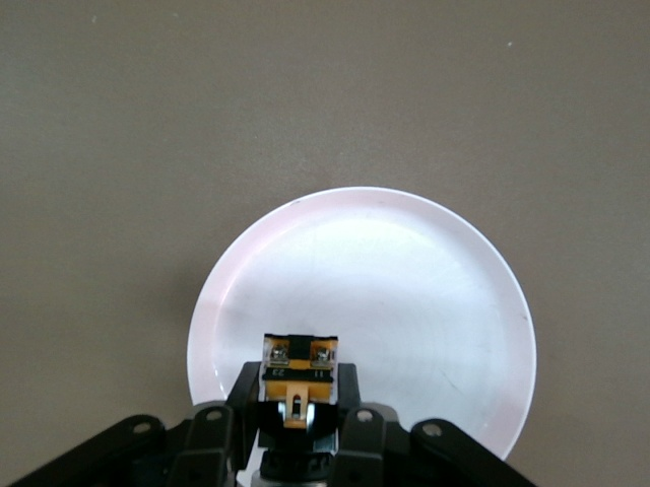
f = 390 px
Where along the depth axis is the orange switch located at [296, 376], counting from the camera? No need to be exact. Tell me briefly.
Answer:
Estimated at 140mm.
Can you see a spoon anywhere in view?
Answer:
No, there's no spoon.
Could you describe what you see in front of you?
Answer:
I see a round, pale plate on a plain brownish-grey surface. My black gripper is at the bottom of the view, with a small orange and black electrical part between its fingers. Nothing else is on the plate.
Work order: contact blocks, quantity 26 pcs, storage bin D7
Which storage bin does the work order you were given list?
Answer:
Bin D7
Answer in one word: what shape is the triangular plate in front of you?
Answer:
Round
